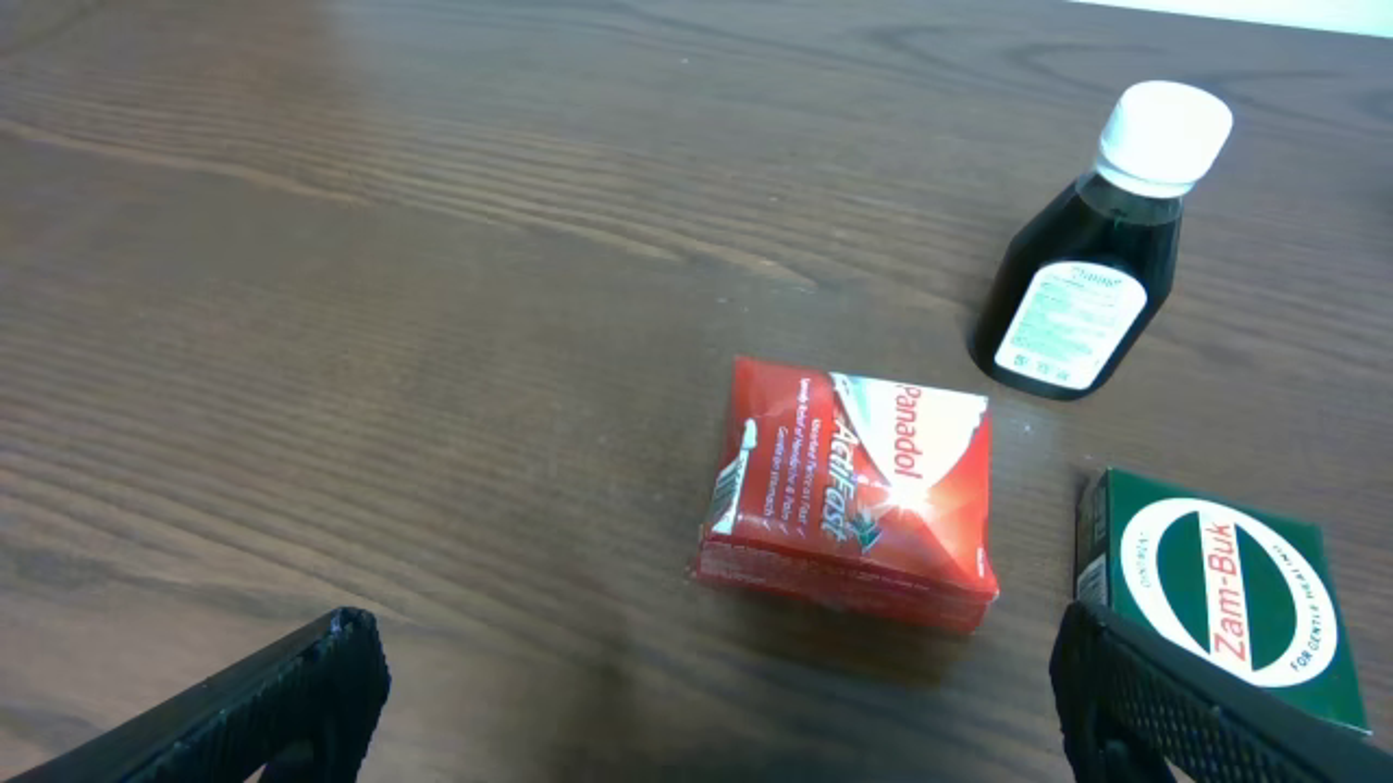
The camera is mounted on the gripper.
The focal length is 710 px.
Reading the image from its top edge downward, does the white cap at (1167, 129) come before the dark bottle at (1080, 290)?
Yes.
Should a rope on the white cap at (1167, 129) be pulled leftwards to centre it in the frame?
Yes.
